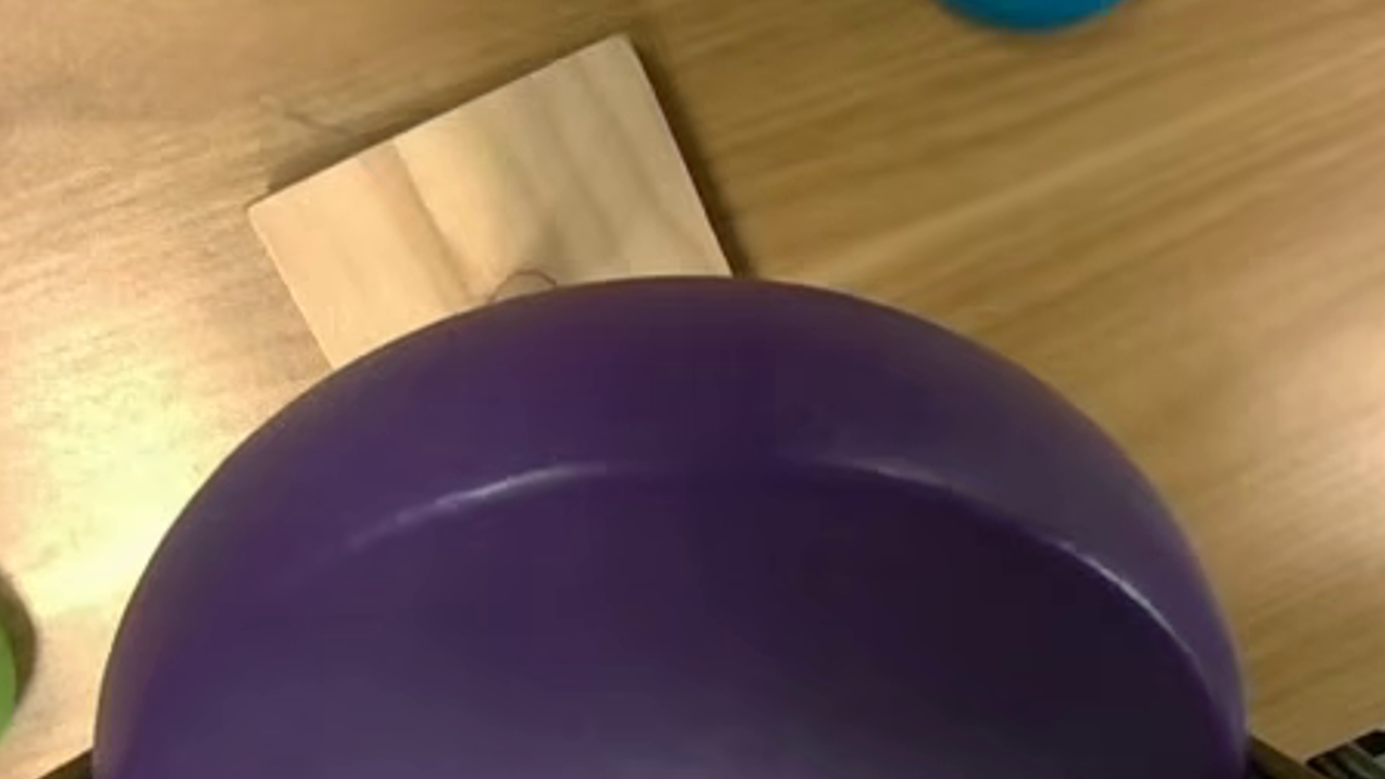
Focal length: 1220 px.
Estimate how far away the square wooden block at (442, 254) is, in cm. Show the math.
True size ≈ 8.3 cm
Opposite edges: (304, 315), (678, 151)
Size in the image = √((678 - 304)² + (315 - 151)²) = 408 px
Depth = focal length × true size / size in the image = 1220 × 8.3 / 408 = 24.8 cm
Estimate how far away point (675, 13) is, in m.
0.26
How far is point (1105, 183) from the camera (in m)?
0.29
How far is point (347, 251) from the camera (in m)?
0.24
